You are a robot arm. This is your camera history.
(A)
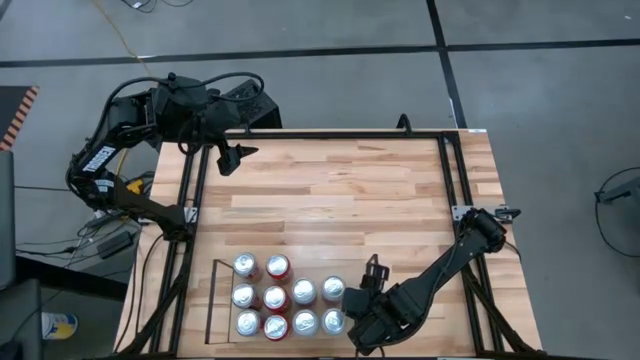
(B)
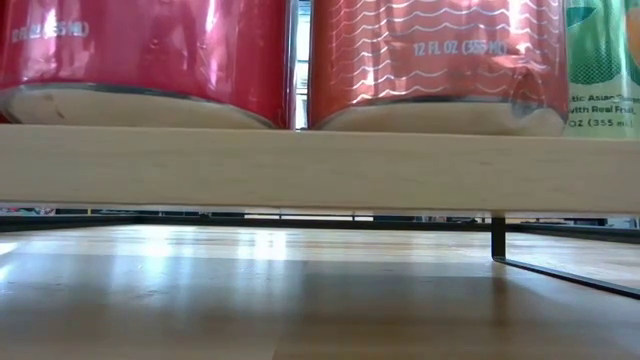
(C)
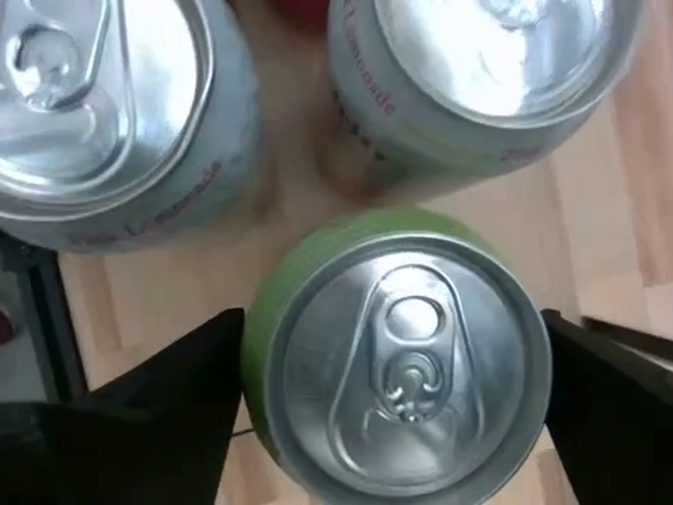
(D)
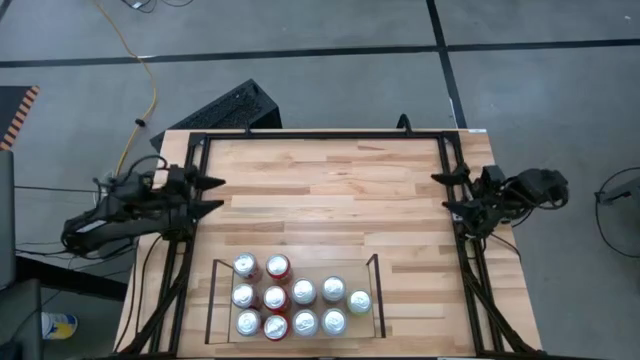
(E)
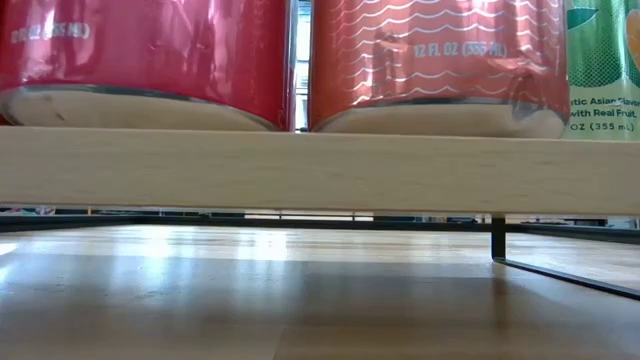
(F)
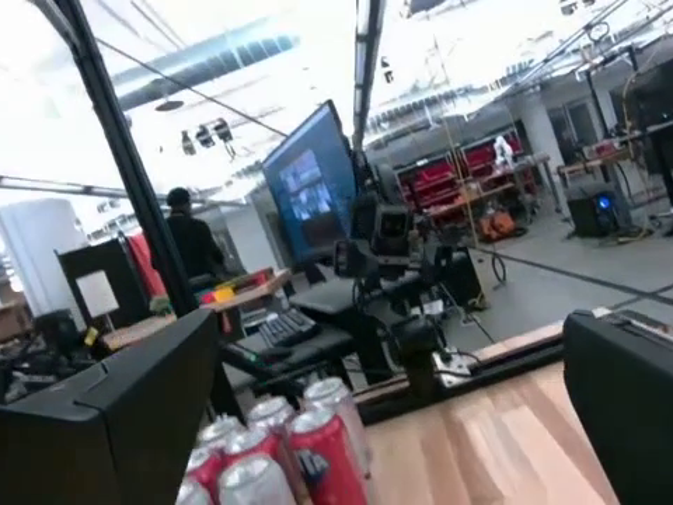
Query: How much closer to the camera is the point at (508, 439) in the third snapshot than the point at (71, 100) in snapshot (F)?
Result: 393.8 centimetres
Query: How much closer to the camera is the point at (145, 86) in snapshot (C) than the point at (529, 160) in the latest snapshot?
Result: 522.1 centimetres
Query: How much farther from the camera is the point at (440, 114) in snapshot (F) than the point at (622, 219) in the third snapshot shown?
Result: 508.9 centimetres
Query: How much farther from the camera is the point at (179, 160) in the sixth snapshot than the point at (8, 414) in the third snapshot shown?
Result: 494.6 centimetres
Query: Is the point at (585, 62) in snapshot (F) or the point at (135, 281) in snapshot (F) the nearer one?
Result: The point at (135, 281) in snapshot (F)
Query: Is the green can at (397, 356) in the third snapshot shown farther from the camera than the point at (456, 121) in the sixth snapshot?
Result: No
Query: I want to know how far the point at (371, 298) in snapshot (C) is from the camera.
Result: 8.0 centimetres
